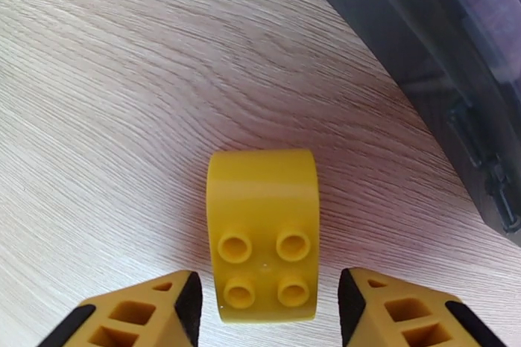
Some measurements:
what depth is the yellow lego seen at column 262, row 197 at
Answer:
Looks like 8.2 cm.
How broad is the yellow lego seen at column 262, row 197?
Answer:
3.0 cm wide.
